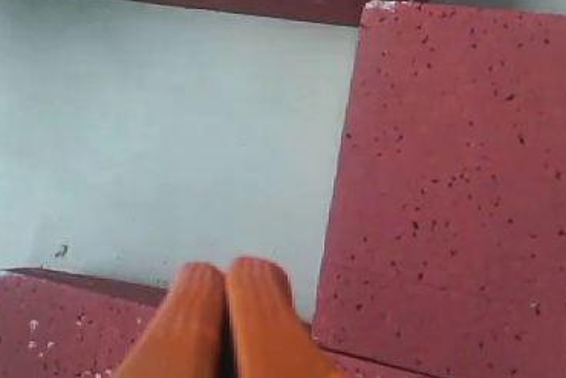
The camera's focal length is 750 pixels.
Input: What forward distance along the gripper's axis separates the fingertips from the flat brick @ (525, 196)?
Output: 11.1 cm
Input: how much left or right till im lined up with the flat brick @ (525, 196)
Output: Right by 9.4 cm
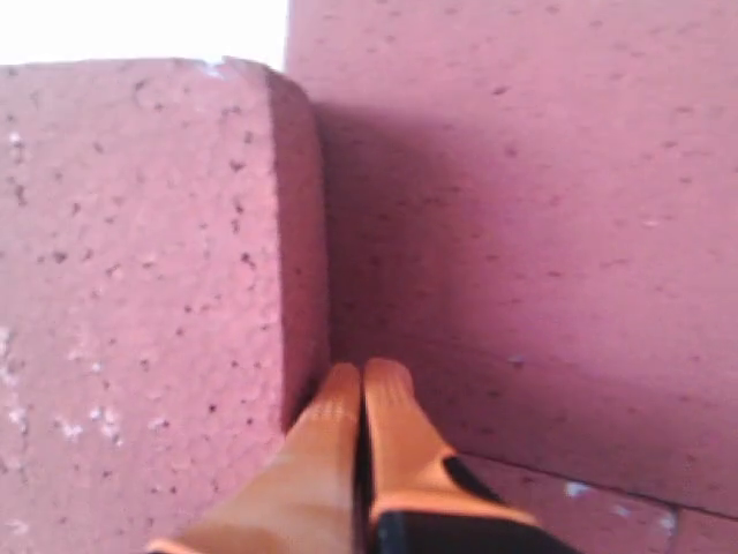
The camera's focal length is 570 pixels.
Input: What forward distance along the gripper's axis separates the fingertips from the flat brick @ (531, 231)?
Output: 2.9 cm
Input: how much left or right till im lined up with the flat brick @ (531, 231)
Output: Right by 4.1 cm
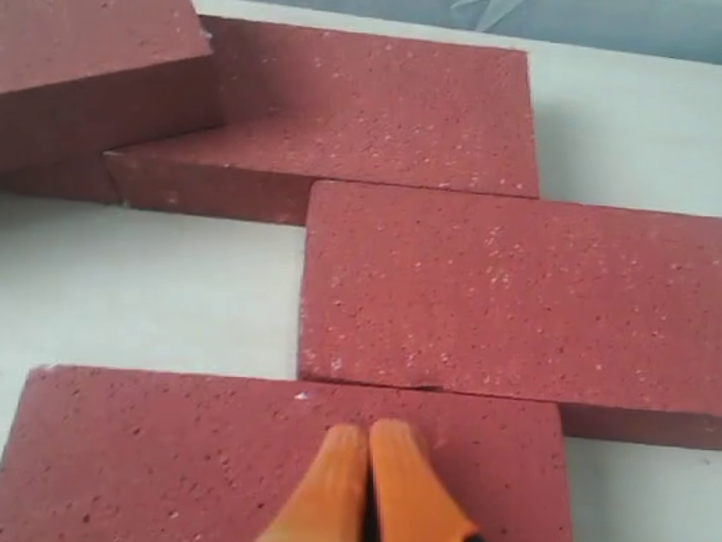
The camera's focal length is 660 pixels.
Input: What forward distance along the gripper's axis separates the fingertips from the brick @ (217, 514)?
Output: 12.5 cm
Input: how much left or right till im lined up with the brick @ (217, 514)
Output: Left by 6.3 cm
